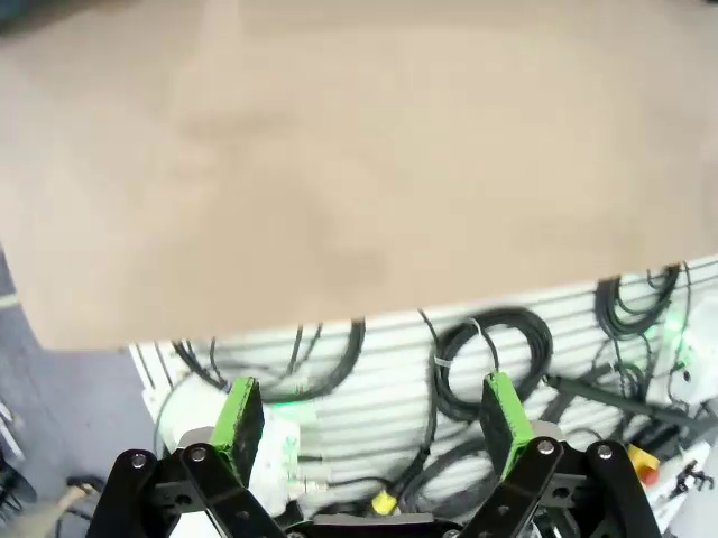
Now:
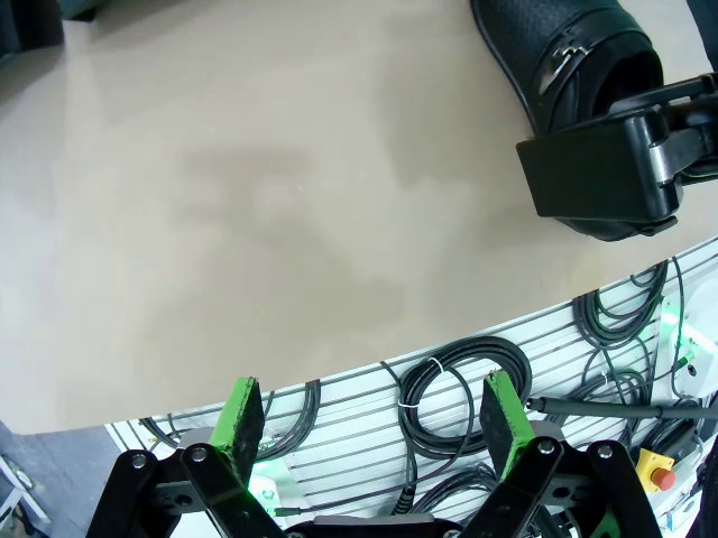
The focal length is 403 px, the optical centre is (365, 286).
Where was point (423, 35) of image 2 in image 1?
[536, 32]
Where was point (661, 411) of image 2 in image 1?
[654, 412]
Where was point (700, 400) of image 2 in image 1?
[687, 409]
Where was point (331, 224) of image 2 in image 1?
[440, 171]
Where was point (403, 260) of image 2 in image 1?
[492, 214]
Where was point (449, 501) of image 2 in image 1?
[458, 468]
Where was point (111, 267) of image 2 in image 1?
[220, 174]
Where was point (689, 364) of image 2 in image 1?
[685, 369]
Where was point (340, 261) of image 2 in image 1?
[441, 205]
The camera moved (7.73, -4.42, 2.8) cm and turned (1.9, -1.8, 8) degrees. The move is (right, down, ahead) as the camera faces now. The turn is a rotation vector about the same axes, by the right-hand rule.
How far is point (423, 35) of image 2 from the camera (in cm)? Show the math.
In image 1: (536, 32)
Lens distortion: too large to triangulate
Depth by eye ~ 23.6 cm
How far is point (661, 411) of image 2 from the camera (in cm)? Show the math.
In image 1: (654, 412)
Lens distortion: too large to triangulate
Depth by eye ~ 55.6 cm
